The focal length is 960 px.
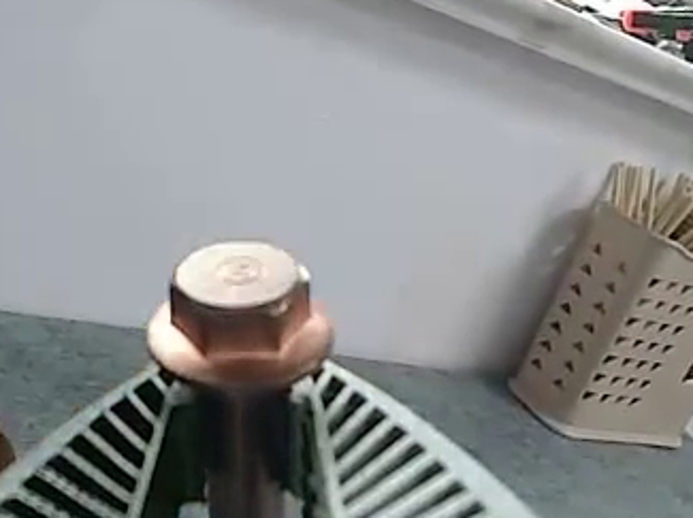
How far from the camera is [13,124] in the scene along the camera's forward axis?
470 mm

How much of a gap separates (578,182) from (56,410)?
1.293ft

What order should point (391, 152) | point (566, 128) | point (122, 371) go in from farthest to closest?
1. point (566, 128)
2. point (391, 152)
3. point (122, 371)

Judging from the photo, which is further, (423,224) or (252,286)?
(423,224)

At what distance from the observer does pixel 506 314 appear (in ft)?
2.338

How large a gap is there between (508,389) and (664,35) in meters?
0.279

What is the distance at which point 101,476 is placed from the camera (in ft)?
0.332

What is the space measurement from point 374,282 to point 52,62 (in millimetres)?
263

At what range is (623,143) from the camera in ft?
2.235

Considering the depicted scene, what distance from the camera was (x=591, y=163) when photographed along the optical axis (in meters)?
0.676

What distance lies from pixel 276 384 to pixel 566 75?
548mm

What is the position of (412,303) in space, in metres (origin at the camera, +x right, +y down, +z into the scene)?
(0.045, 0.031, 0.664)

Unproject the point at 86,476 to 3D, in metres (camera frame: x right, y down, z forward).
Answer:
(-0.028, 0.023, 0.101)

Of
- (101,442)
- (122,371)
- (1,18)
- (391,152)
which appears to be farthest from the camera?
(391,152)

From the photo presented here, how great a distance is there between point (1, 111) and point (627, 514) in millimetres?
452

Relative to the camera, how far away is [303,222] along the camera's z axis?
0.585 meters

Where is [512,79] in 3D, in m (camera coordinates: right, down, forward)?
(0.103, -0.112, 0.606)

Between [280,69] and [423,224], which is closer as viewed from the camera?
[280,69]

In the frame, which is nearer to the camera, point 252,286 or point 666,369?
point 252,286

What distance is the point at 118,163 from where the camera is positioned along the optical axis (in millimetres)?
507

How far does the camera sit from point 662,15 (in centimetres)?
71.0

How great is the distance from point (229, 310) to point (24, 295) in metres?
0.439

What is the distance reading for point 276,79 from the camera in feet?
1.729
